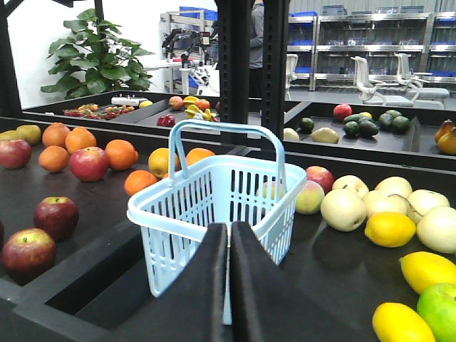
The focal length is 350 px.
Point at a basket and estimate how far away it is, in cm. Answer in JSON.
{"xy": [221, 189], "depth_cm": 68.7}
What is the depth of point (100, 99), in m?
2.049
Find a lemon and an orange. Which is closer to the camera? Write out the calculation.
Lemon: pixel (388, 228), depth ≈ 62.8 cm
Orange: pixel (122, 154), depth ≈ 102.1 cm
Depths: 62.8 < 102.1
Answer: lemon
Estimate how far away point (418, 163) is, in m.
0.940
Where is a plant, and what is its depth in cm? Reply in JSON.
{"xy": [102, 58], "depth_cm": 298.7}
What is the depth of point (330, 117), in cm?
168.4
